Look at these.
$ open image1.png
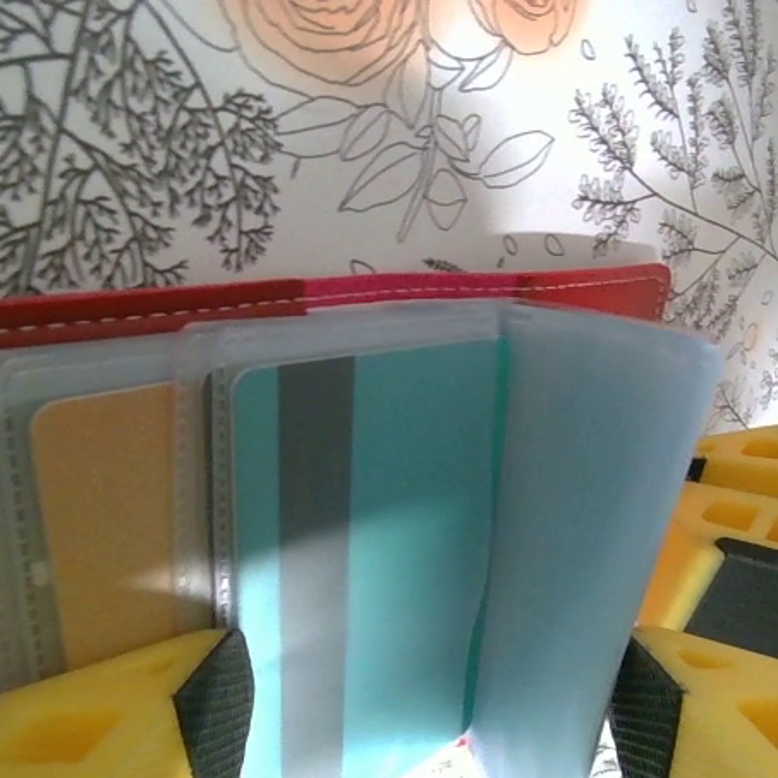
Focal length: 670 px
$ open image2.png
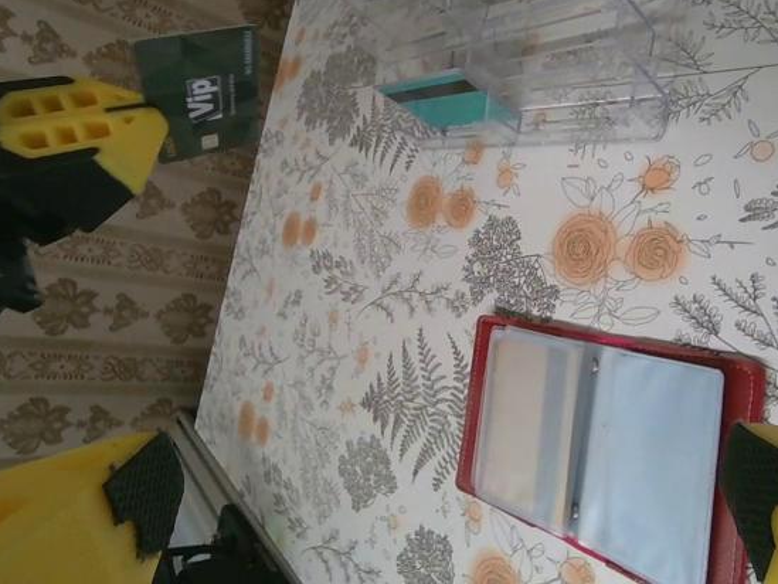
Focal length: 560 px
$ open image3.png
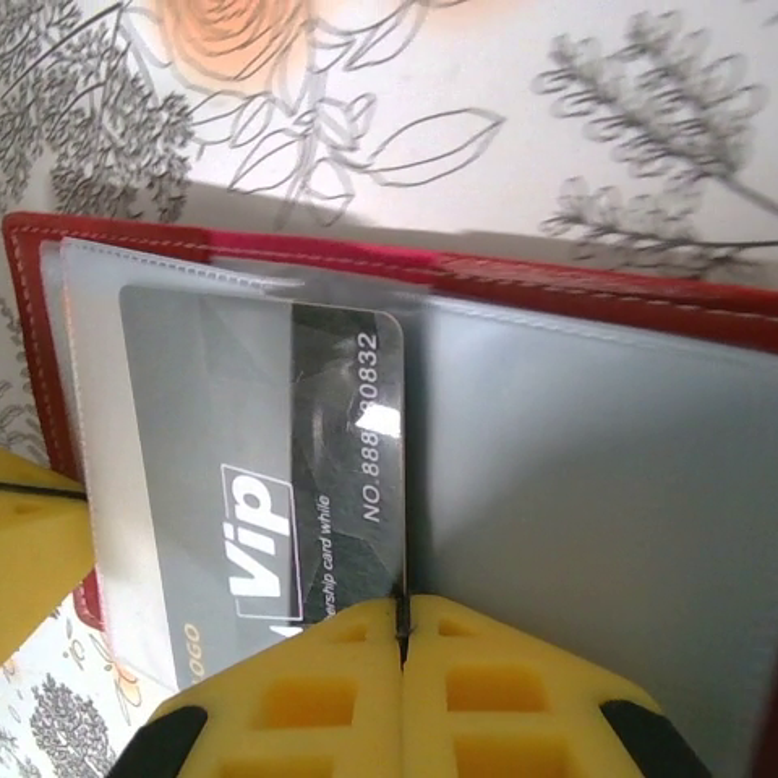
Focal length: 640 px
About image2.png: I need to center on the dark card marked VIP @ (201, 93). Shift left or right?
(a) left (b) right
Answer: (a)
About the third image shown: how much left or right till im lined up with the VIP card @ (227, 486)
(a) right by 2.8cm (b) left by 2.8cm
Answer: (b)
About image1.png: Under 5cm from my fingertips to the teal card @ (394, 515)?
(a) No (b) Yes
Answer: (b)
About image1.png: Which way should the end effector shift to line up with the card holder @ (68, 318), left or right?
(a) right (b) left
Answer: (b)
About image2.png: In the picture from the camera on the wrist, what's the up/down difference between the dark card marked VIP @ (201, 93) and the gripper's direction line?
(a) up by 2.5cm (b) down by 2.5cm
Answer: (a)
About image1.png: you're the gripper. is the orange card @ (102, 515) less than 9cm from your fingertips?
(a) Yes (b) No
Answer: (a)
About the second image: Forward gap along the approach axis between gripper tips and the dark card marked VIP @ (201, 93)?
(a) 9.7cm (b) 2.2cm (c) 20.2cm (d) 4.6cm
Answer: (c)
